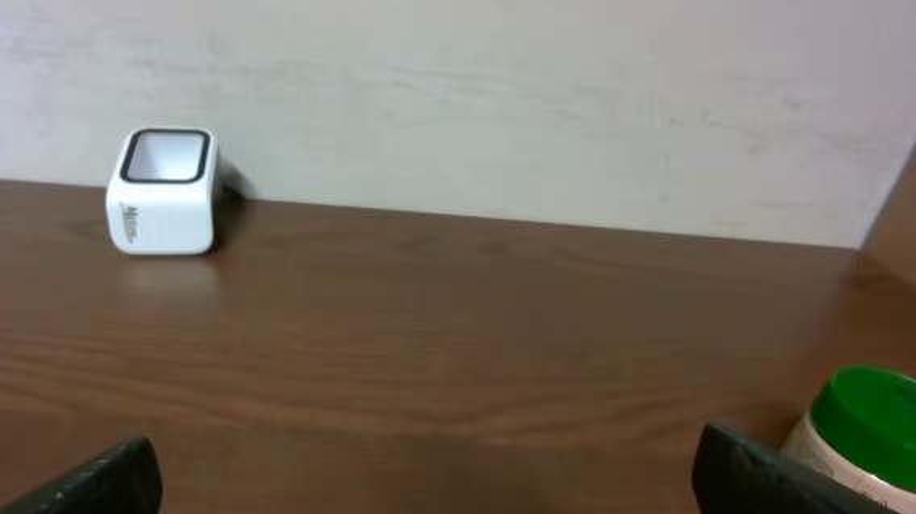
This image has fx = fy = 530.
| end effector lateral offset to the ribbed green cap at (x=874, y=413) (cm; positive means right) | 22 |
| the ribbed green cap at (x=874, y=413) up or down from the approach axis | down |
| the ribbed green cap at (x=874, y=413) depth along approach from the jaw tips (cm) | 13 |
